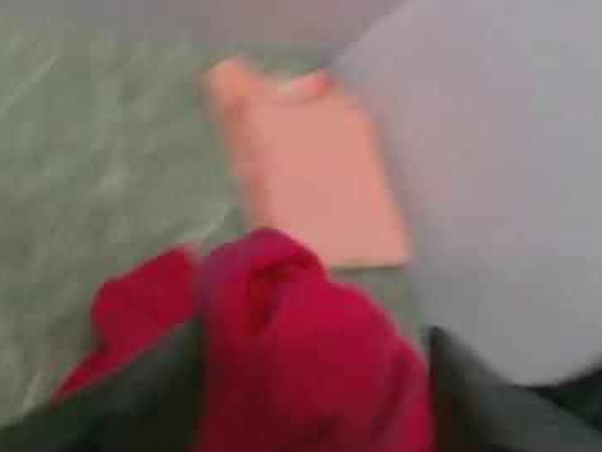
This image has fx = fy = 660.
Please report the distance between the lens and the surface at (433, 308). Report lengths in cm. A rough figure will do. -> 87 cm.
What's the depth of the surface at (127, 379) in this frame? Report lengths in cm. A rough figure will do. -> 11 cm.
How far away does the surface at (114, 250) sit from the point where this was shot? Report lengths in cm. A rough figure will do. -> 59 cm.
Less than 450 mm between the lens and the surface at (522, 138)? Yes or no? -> No.
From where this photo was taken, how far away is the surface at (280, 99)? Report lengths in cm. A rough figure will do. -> 80 cm.
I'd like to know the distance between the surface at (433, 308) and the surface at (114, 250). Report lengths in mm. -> 448 mm.
